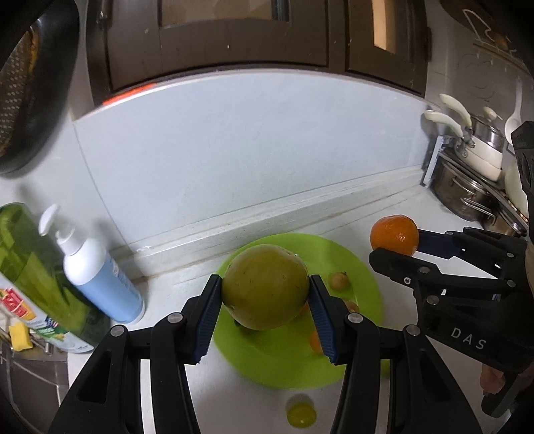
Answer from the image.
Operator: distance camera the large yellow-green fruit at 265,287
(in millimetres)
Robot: 95 mm
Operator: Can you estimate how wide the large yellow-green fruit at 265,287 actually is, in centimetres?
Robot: 5 cm
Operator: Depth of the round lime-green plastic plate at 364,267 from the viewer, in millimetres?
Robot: 257 mm
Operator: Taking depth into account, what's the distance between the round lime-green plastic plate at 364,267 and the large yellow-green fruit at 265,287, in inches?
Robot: 8 in
